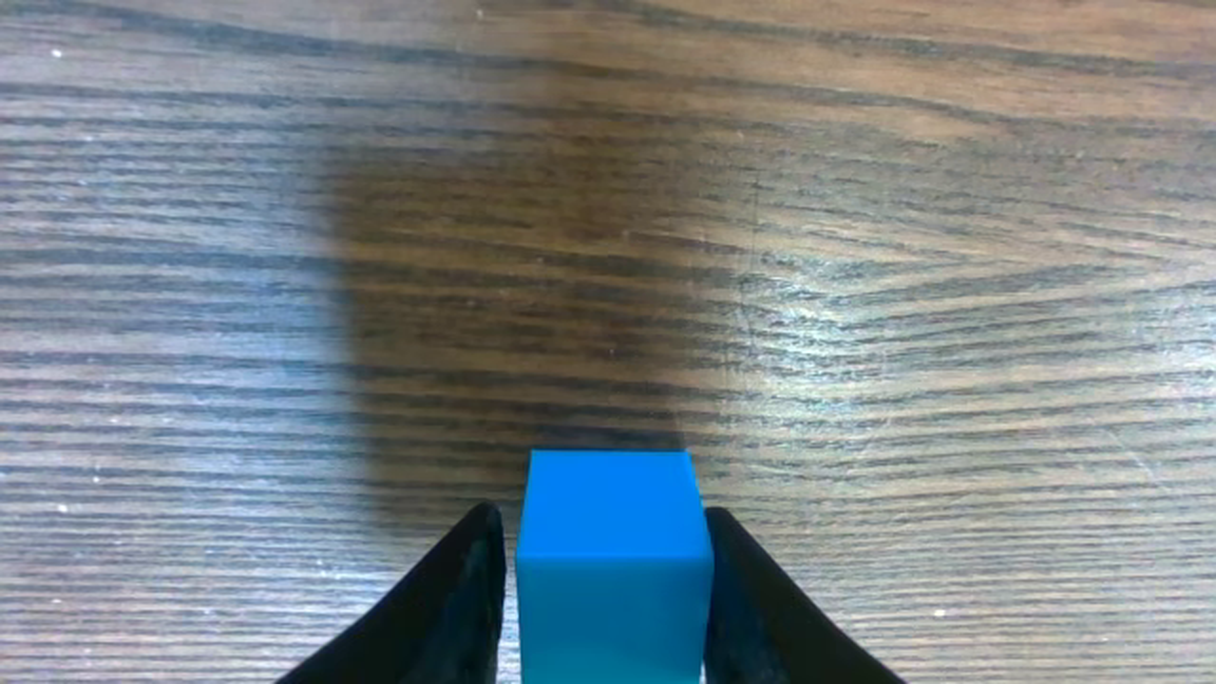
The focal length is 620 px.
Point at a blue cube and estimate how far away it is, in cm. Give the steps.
Pixel: (614, 553)
Edges: (517, 567), (711, 567)
Apparent size = 711 - 517 = 194 px
Physical size ~ 2.5 cm
Depth = focal length * physical size / apparent size = 620 * 2.5 / 194 = 8.0 cm
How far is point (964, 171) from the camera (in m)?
0.089
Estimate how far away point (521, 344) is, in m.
0.096
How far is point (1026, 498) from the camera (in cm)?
11.1
